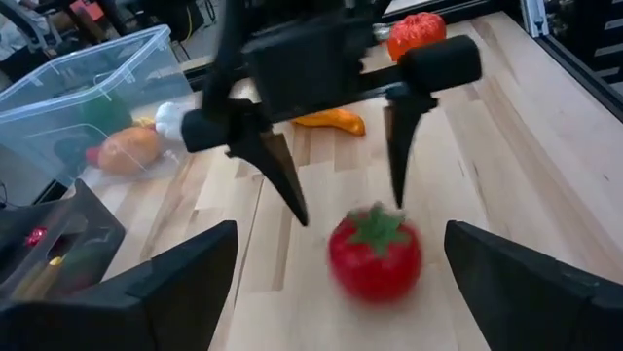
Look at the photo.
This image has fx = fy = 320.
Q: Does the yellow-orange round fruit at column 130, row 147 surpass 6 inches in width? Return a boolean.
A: False
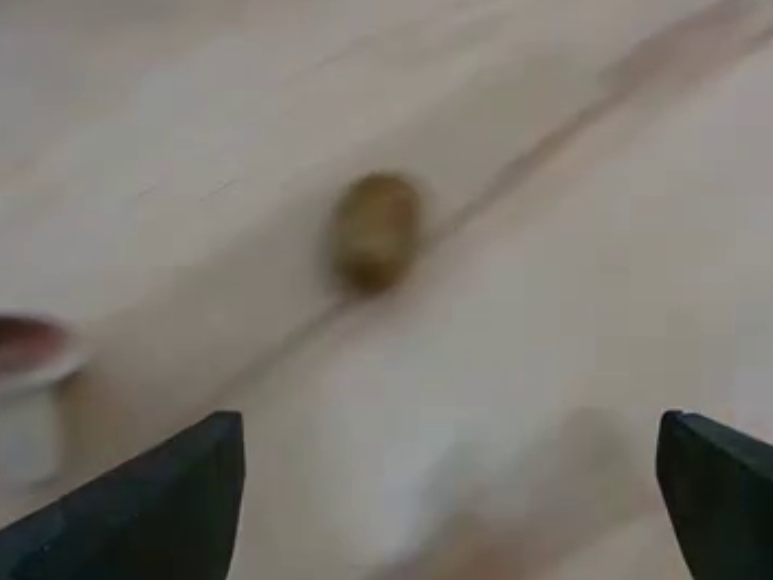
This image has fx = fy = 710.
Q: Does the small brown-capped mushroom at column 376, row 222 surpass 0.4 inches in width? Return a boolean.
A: True
